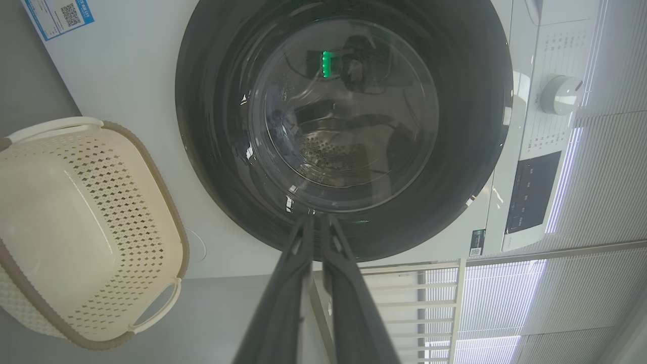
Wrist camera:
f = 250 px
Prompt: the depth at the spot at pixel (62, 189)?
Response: 15 inches.

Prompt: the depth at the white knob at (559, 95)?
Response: 13 inches.

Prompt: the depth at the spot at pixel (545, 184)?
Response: 16 inches.

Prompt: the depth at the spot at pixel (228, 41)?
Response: 12 inches.

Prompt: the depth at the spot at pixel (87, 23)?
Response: 13 inches.

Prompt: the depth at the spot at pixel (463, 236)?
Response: 18 inches.

